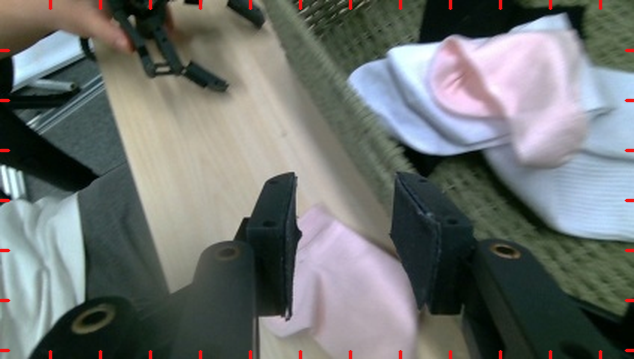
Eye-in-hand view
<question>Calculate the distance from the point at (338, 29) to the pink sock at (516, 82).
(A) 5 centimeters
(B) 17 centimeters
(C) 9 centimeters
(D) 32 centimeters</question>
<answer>(B) 17 centimeters</answer>
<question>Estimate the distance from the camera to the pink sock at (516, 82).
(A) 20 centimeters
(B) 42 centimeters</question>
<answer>(A) 20 centimeters</answer>
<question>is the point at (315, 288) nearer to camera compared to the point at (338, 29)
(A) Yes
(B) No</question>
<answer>(A) Yes</answer>
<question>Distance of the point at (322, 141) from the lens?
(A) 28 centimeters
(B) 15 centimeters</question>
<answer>(A) 28 centimeters</answer>
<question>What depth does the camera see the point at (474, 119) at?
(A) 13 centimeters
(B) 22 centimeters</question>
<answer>(B) 22 centimeters</answer>
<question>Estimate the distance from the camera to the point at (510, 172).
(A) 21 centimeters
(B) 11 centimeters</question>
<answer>(A) 21 centimeters</answer>
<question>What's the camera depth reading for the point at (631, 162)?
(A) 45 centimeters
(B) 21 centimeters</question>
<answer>(B) 21 centimeters</answer>
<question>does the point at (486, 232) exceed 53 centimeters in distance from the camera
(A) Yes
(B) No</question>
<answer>(B) No</answer>
